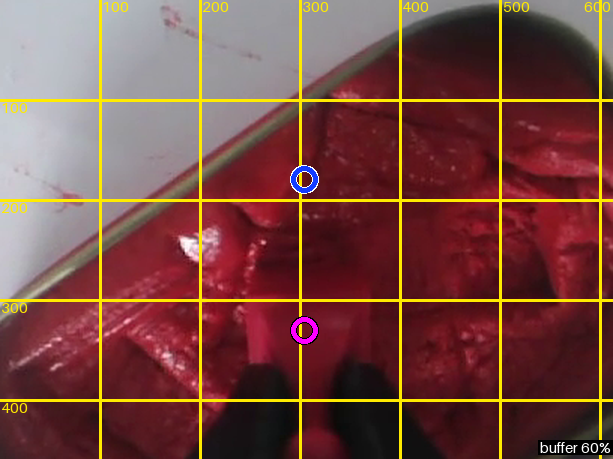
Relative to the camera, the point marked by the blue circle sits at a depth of 124 millimetres.
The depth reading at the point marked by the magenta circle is 109 millimetres.
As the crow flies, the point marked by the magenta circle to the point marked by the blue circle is 28 millimetres.
